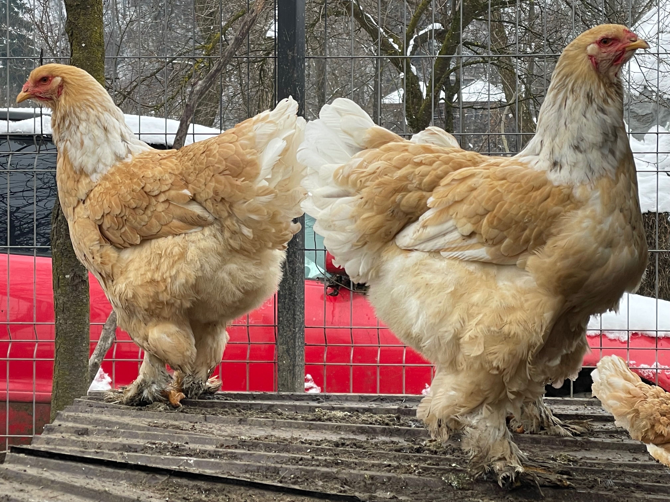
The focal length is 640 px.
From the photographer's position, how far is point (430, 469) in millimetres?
2428

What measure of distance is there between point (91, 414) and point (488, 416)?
1.91 metres

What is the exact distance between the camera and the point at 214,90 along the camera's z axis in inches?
192

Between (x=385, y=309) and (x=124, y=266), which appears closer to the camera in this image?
(x=385, y=309)

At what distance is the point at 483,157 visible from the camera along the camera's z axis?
2.85m

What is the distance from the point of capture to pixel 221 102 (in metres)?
4.23

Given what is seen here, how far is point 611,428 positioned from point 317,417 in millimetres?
1438

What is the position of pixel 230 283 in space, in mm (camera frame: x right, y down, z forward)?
(-568, 178, 3467)

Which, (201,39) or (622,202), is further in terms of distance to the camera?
(201,39)

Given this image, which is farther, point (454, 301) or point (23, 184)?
point (23, 184)

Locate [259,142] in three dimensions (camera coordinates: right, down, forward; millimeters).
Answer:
(-413, -593, 3484)

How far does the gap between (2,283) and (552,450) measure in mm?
4015

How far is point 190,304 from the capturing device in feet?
11.3

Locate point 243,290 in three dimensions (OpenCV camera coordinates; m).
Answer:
(-0.50, 0.22, 3.52)

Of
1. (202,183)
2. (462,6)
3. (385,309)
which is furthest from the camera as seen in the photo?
(462,6)

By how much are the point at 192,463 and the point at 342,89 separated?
113 inches

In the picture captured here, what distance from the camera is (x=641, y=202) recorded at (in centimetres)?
549

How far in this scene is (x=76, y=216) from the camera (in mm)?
3578

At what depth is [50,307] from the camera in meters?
4.75

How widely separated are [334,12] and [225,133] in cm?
155

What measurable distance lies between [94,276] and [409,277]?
2209 millimetres

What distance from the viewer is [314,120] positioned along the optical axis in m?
3.06

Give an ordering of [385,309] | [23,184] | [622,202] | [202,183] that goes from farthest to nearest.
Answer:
[23,184], [202,183], [385,309], [622,202]
